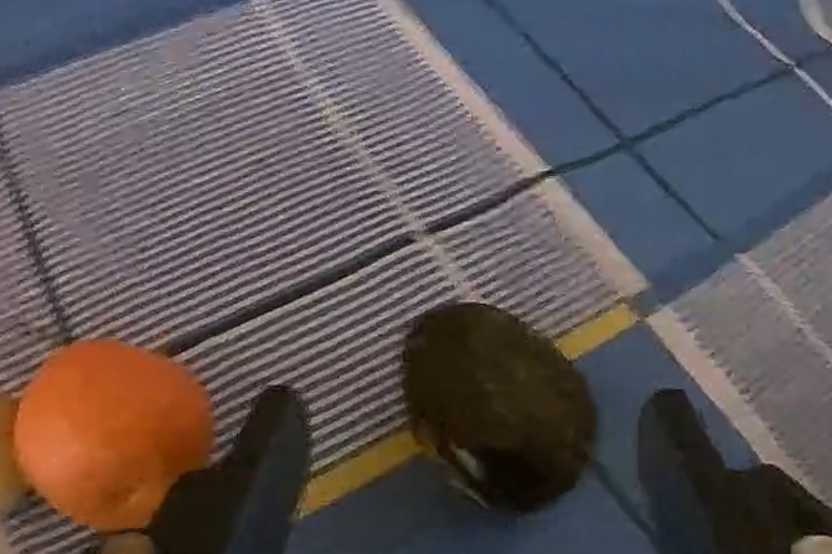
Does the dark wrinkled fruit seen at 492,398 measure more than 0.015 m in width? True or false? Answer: true
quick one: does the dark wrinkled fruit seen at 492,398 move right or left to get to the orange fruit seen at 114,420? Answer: left
